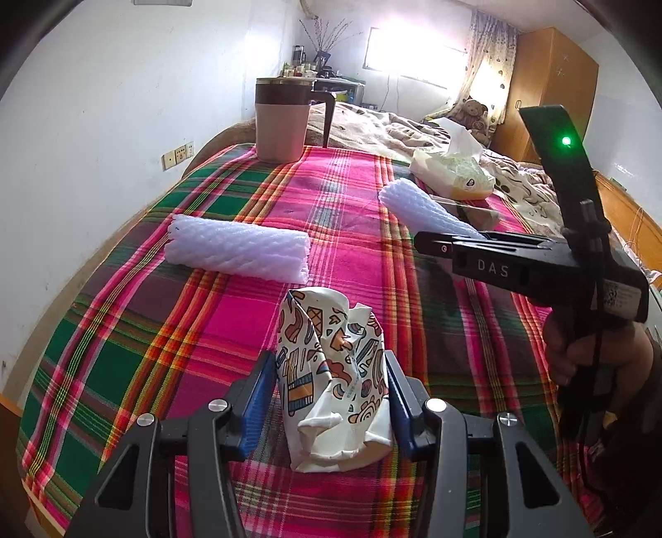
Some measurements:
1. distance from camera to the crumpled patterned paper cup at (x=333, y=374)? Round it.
9 cm
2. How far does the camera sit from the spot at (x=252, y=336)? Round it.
15 cm
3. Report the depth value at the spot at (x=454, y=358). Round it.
15 cm
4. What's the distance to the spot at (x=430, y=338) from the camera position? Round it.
16 cm
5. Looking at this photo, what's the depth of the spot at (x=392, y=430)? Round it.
8 cm
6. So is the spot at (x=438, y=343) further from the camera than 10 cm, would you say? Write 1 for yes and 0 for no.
1
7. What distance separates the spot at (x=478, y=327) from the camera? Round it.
17 cm
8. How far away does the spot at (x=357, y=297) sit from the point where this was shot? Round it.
18 cm
